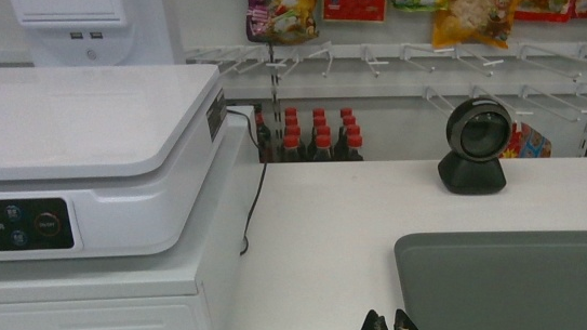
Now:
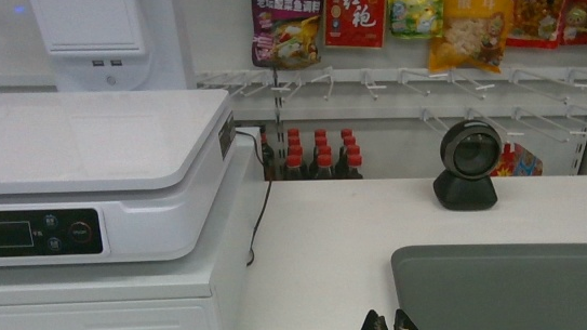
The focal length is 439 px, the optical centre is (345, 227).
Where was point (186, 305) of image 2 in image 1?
[170, 304]
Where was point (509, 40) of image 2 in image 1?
[518, 13]
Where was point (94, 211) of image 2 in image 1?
[62, 201]
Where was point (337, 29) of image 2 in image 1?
[336, 1]
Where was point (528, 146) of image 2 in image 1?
[535, 126]
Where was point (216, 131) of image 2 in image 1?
[204, 110]
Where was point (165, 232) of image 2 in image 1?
[144, 223]
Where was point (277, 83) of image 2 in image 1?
[273, 60]
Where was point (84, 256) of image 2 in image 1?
[53, 251]
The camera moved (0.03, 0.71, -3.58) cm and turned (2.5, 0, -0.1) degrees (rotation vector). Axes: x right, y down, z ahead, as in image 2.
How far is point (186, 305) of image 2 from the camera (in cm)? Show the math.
Match in image 1: (170, 304)
Lens distortion: small
With the camera's turn undone = (170, 304) rotated by (-2.5, 0, 0.1) degrees = (168, 324)
Shift in y = 324 − 305 = 19 px
Pixels from centre = 324 − 227 = 97 px
Depth = (focal length × move down − pixels from centre × move ahead) / shift = (439 × 0.71 − 97 × (-3.58)) / 19 = (311.69 − (-347.26)) / 19 = 658.95 / 19 = 34.7 cm
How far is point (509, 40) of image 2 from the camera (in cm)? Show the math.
Match in image 1: (518, 13)
Lens distortion: small
With the camera's turn undone = (518, 13) rotated by (-2.5, 0, 0.1) degrees = (515, 37)
Shift in x = 515 − 509 = 6 px, too small to triangulate
Depth by eye ≈ 108.5 cm
